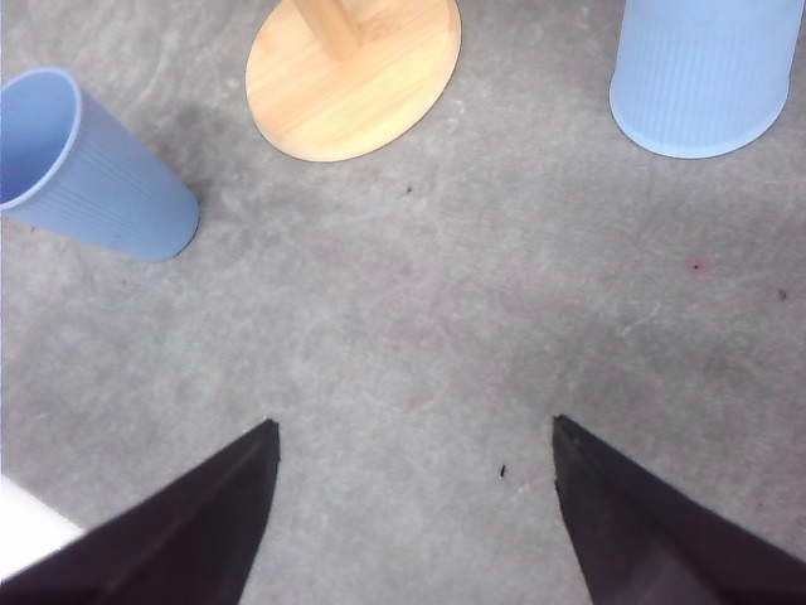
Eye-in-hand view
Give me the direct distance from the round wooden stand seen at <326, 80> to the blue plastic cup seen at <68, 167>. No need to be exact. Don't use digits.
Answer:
Sixteen centimetres
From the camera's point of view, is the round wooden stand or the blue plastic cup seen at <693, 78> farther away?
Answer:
The round wooden stand
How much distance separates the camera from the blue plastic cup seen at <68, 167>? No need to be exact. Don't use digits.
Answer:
Twenty-seven centimetres
